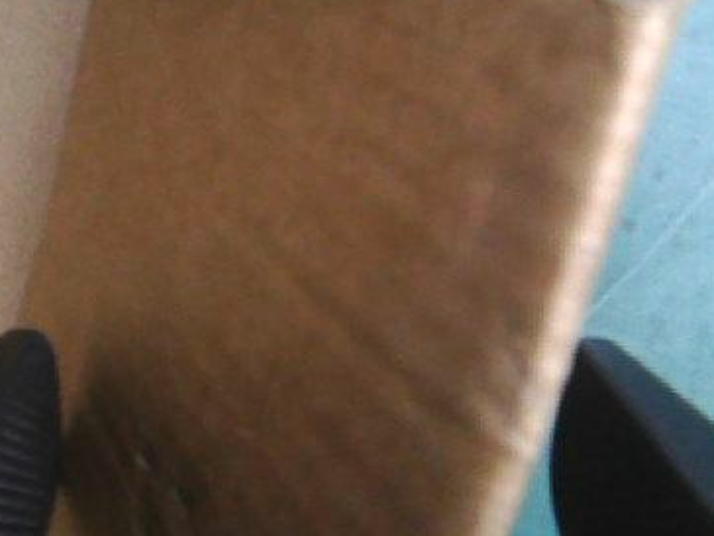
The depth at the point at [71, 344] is 142 mm.
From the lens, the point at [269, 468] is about 89 mm away.
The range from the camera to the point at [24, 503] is 109 mm.
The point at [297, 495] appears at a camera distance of 85 mm.
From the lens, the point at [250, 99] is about 98 mm away.
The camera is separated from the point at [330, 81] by 85 mm.
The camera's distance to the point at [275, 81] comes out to 94 mm.
